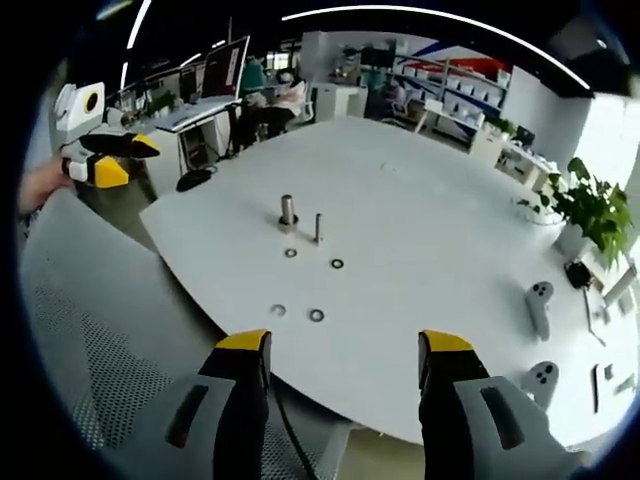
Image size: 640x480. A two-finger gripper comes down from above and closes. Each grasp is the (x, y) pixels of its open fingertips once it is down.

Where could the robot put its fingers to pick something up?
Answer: [[276, 214], [298, 210]]

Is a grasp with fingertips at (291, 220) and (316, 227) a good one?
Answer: No

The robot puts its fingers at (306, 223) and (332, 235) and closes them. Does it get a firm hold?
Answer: Yes

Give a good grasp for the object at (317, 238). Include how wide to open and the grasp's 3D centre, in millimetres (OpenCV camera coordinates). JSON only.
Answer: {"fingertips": [[305, 225], [332, 233]], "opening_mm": 48, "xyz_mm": [-30, -17, 343]}

